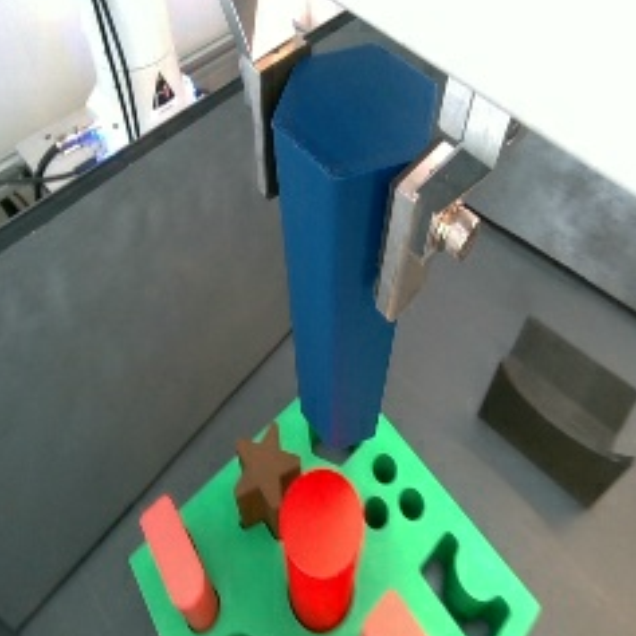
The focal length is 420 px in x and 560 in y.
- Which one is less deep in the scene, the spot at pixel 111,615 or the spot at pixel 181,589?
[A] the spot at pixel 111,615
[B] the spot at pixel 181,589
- [B] the spot at pixel 181,589
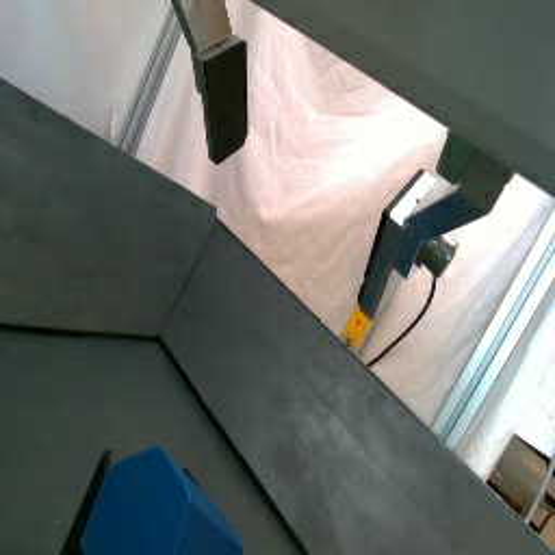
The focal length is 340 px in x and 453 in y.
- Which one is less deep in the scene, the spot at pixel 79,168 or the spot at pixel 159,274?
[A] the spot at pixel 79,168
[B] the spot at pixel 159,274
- [A] the spot at pixel 79,168
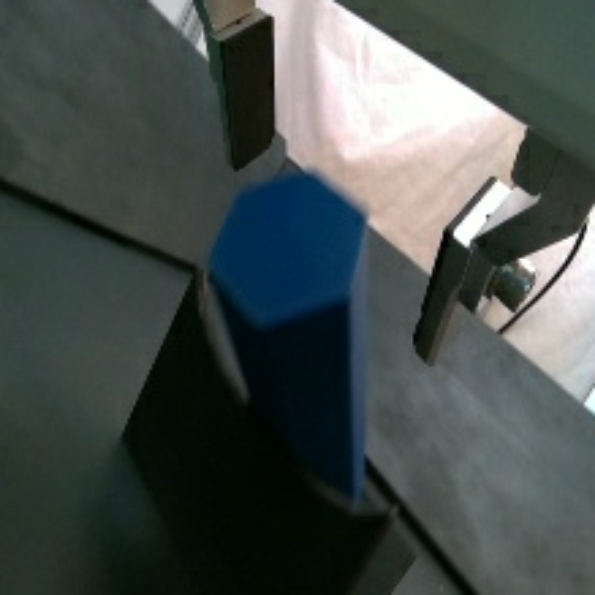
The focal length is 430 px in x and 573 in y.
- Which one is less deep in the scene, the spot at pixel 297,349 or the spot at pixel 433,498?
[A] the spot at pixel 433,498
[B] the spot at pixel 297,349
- [B] the spot at pixel 297,349
